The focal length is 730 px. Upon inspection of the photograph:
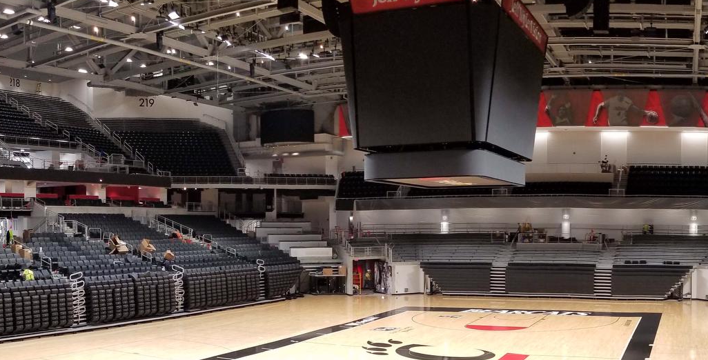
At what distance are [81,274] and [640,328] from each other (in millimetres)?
19233

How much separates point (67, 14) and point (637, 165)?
81.2 feet

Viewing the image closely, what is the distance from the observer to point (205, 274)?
31.5m

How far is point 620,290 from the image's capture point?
105ft

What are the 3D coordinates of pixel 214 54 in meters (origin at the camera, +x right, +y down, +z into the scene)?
(-4.36, -4.11, 28.02)

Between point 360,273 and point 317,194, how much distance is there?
7.49 meters

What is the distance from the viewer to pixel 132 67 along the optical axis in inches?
1311

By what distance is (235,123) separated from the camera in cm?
4438

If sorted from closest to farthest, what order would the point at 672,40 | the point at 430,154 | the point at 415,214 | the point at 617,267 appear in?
the point at 430,154 → the point at 672,40 → the point at 617,267 → the point at 415,214

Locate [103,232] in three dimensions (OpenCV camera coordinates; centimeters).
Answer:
(-968, 240, 3323)

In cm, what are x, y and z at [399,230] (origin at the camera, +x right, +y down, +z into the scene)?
(263, 274, 3985)

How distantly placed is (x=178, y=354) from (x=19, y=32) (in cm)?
1500

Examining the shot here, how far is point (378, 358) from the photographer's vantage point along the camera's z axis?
1925 centimetres

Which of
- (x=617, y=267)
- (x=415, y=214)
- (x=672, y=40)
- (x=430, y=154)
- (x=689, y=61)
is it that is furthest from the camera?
(x=415, y=214)

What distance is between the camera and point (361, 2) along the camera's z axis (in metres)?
13.7

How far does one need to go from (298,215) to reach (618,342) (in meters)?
25.4

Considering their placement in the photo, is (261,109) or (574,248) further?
(261,109)

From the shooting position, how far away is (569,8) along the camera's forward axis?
1495cm

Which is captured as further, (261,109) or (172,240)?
(261,109)

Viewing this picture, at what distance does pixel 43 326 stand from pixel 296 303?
10594 millimetres

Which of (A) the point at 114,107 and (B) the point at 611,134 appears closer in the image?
(B) the point at 611,134

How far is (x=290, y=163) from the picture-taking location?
4409 centimetres

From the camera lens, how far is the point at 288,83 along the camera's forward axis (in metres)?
34.3
